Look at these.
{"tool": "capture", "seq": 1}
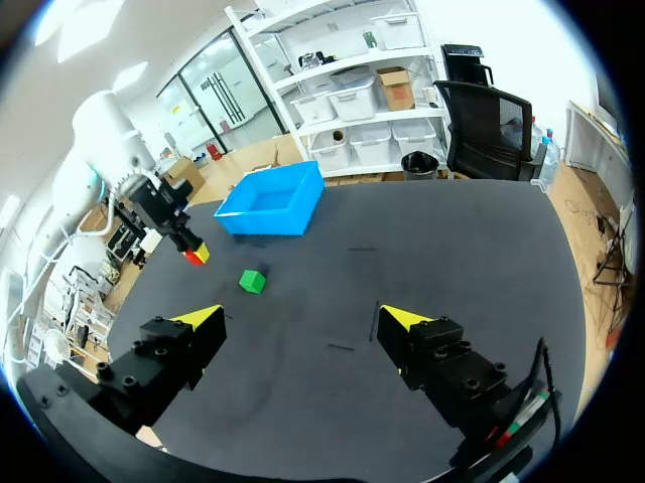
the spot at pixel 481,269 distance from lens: 22.7 centimetres
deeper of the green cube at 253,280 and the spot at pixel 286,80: the spot at pixel 286,80
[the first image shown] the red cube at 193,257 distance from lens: 35.7 centimetres
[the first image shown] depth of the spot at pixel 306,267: 35.9 centimetres
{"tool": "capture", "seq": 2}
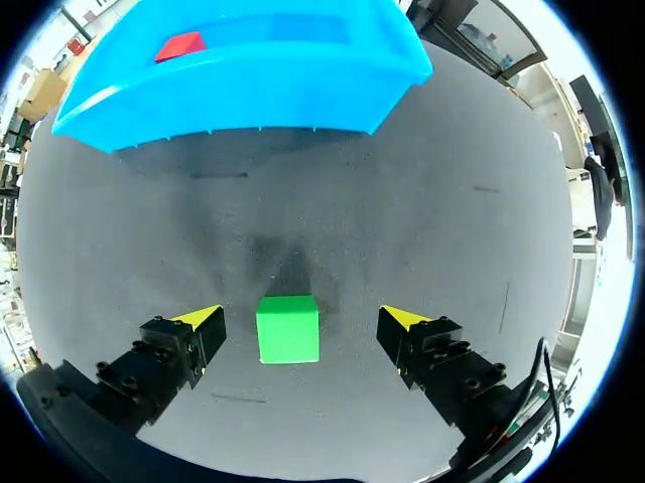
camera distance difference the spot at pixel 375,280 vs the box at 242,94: 3.9 centimetres
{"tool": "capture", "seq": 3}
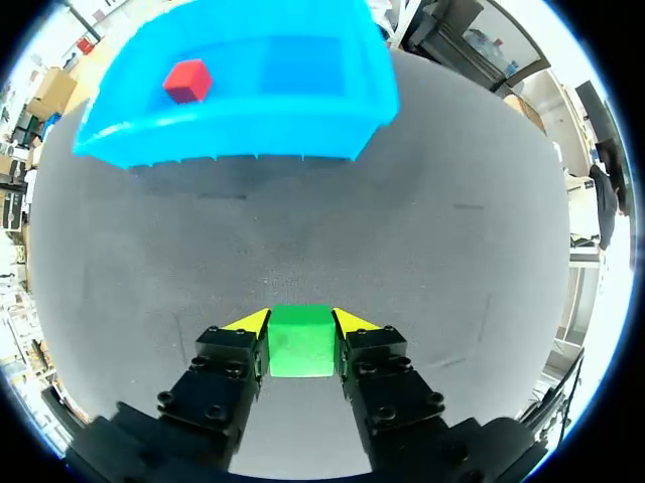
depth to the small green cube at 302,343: 9.2 centimetres
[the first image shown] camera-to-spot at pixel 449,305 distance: 22.1 centimetres
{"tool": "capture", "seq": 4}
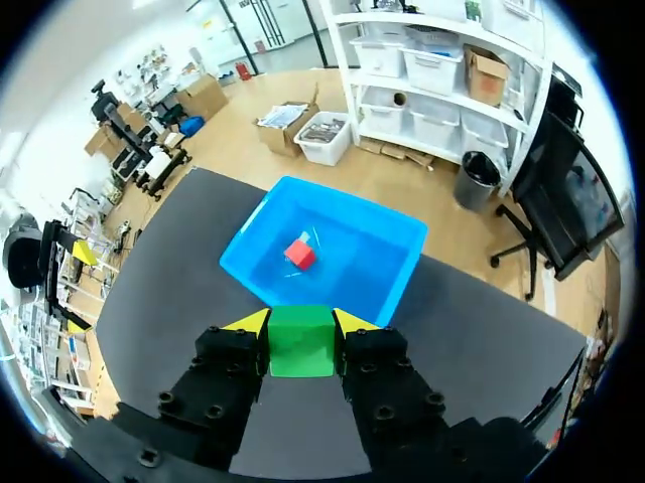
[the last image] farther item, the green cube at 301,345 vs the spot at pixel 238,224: the spot at pixel 238,224
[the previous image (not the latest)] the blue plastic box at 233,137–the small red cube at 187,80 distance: 8.4 centimetres
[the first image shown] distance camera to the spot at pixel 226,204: 49.9 centimetres
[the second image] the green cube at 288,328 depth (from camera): 8.8 centimetres
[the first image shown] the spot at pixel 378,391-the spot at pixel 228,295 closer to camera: the spot at pixel 378,391
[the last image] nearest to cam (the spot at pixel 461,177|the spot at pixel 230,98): the spot at pixel 461,177
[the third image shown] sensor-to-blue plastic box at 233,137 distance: 11.2 centimetres
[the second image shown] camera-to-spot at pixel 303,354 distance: 8.8 centimetres
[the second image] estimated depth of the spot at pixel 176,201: 11.2 centimetres
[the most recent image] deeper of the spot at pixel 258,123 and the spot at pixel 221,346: the spot at pixel 258,123
